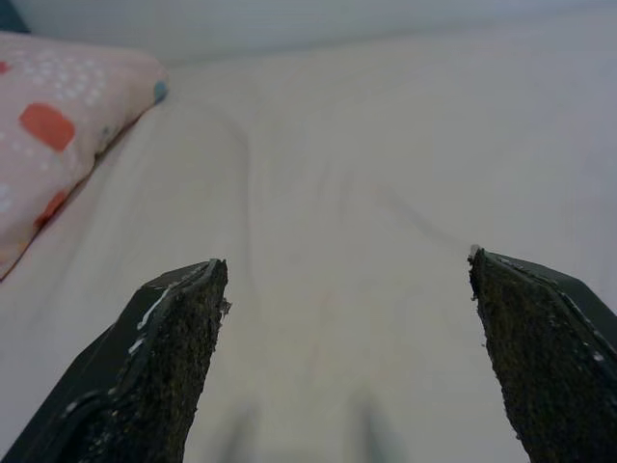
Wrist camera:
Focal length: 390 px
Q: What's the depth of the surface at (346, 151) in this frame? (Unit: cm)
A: 46.4 centimetres
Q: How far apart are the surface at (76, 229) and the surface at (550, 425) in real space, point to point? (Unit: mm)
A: 468 millimetres
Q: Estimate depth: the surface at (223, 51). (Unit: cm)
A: 85.0 centimetres
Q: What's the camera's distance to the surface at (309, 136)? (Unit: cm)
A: 50.7 centimetres
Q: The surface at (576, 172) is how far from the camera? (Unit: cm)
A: 36.8 centimetres
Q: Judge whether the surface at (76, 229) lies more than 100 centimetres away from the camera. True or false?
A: False
